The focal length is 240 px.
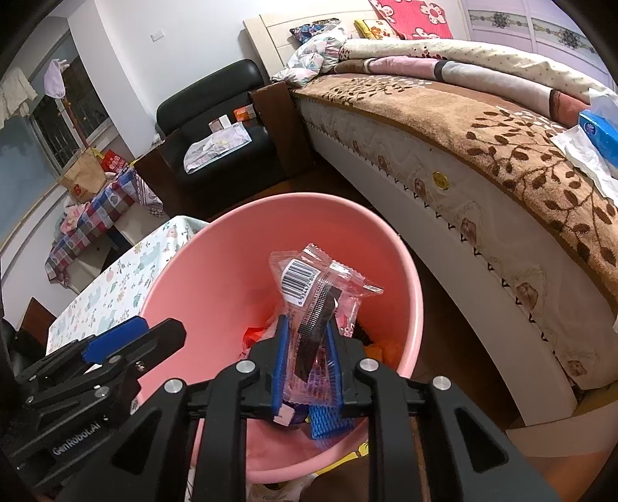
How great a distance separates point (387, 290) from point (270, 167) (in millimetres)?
1187

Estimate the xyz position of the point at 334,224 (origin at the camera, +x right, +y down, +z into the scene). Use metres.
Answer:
(0.023, -0.032, 0.198)

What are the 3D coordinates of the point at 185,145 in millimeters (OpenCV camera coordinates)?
(-808, -780, 1299)

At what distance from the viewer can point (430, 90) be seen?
39.1 centimetres

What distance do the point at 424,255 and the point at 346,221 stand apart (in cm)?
47.6

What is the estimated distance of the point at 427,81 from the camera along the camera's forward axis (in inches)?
17.63

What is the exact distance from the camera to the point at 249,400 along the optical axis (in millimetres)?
65

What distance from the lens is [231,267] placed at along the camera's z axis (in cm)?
24.8

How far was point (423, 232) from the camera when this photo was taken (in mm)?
528

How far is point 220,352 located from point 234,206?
1.165 meters

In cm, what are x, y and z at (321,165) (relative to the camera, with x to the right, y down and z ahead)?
(8.4, -55.0, 127.2)

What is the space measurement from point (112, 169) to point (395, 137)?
204.5cm

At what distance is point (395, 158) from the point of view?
1.610 ft

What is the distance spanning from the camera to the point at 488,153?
0.752 ft

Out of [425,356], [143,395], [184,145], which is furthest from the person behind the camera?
[184,145]

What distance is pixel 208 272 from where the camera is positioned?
234mm

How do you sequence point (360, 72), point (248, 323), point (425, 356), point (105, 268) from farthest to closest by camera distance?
point (105, 268) → point (360, 72) → point (425, 356) → point (248, 323)

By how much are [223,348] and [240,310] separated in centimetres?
5.3

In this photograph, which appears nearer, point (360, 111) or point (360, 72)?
point (360, 111)

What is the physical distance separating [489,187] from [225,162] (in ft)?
3.646

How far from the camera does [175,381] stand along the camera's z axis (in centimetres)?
6.5

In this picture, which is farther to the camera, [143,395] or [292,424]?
[292,424]

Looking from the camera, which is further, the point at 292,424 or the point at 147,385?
the point at 292,424
